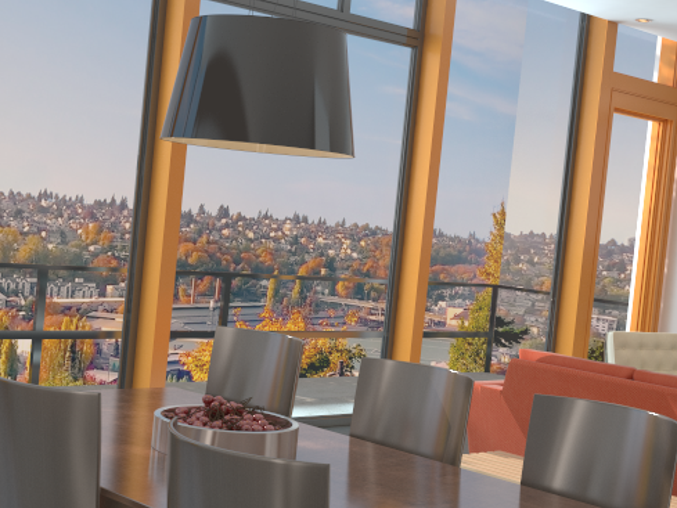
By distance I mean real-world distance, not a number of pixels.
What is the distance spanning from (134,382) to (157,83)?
1.72 metres

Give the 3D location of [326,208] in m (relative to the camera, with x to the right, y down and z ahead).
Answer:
(-0.08, -0.30, 8.07)

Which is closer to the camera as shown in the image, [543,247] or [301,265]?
[301,265]

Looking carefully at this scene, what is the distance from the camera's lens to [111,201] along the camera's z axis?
687 cm

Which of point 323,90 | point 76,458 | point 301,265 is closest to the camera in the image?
point 76,458

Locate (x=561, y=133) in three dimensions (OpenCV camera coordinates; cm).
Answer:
(176, -96, 984)

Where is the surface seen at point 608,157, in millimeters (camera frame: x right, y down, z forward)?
(2168, -780, 10004)

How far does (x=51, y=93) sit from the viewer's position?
6.53 m

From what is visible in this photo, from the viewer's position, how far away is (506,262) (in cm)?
950

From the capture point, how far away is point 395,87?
8438 mm

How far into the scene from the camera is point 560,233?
9951 millimetres

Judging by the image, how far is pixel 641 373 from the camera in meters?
5.71

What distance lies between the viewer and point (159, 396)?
14.5 ft

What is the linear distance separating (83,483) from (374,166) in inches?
223

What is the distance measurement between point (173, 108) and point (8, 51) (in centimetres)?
324

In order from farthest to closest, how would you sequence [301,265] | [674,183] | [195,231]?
[674,183] → [301,265] → [195,231]

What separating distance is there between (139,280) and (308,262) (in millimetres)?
1374

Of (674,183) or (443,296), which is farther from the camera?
(674,183)

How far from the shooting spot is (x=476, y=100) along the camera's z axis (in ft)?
29.8

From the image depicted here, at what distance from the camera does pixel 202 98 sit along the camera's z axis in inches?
131

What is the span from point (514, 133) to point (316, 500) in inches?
290

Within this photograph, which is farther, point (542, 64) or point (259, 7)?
point (542, 64)

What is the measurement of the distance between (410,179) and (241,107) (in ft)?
17.6
